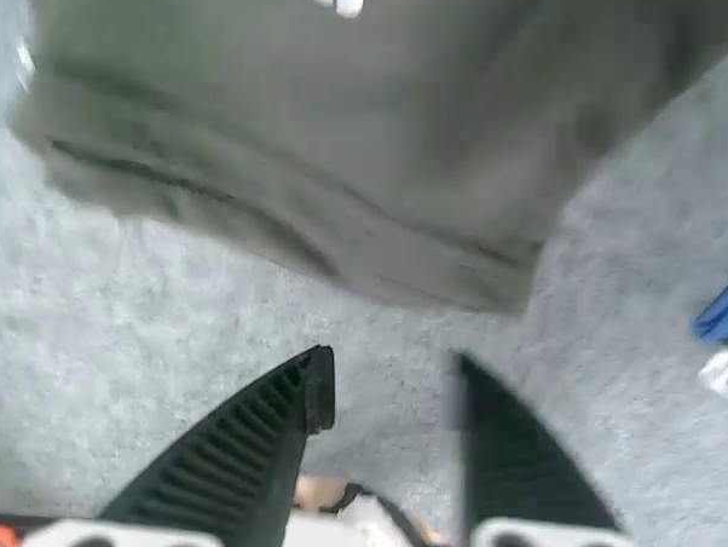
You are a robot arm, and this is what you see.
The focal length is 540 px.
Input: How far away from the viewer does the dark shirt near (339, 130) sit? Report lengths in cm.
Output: Roughly 17.6 centimeters
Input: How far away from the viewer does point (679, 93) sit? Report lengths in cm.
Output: Roughly 16.3 centimeters
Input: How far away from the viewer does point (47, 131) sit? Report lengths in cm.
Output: Roughly 18.2 centimeters
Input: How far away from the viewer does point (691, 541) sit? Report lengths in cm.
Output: Roughly 27.2 centimeters
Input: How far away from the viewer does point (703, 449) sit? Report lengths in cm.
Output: Roughly 23.8 centimeters
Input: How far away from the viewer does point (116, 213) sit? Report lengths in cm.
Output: Roughly 19.6 centimeters
